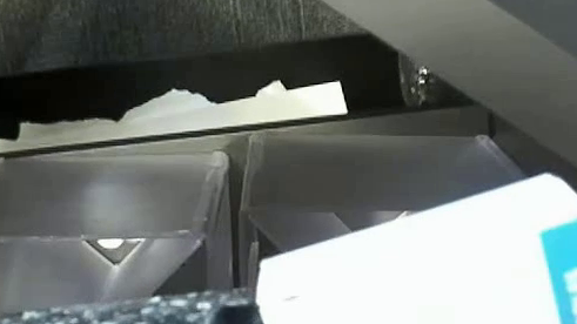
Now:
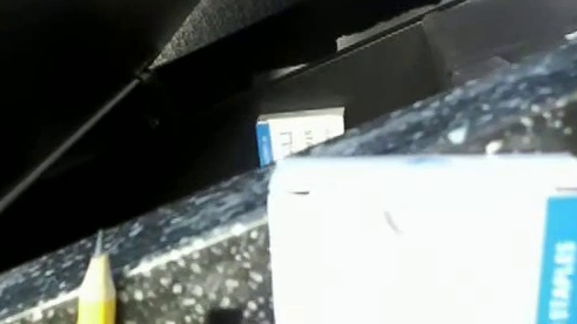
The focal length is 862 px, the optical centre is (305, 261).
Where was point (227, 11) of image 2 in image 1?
out of view
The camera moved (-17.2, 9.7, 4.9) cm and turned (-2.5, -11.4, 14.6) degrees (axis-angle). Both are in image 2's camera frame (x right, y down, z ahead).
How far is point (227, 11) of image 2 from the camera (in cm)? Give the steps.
In image 1: out of view, so can't triangulate
Depth ≈ 100.9 cm
